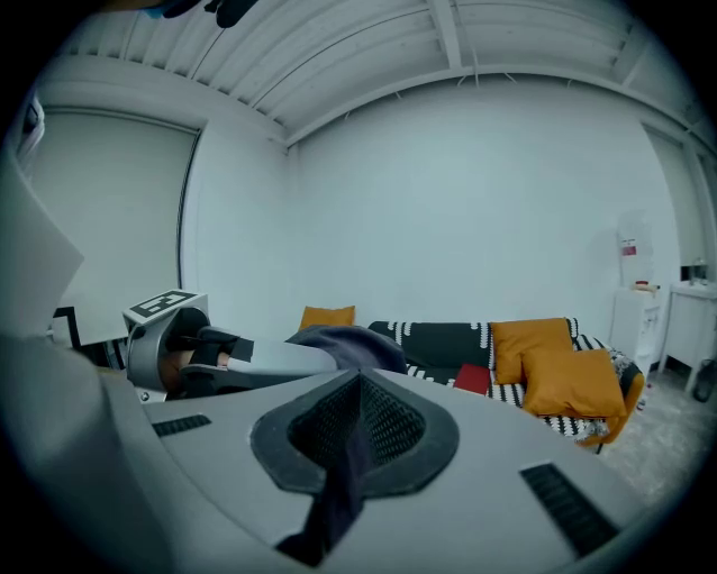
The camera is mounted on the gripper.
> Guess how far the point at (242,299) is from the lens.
1.31 metres
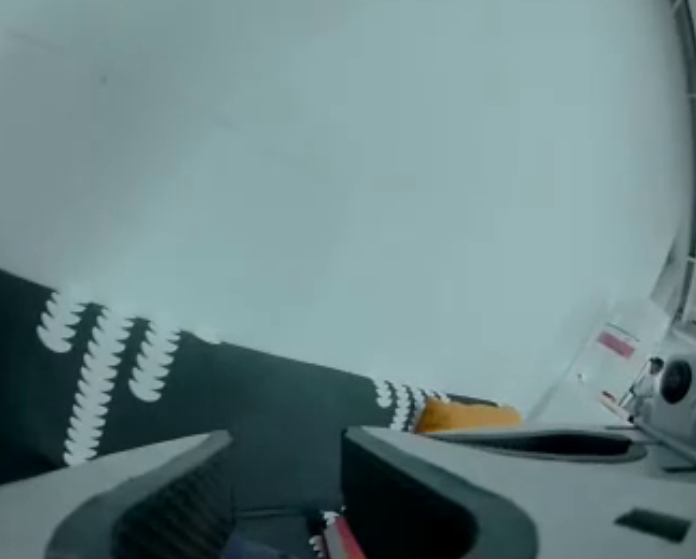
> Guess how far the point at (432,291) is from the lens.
0.72 metres
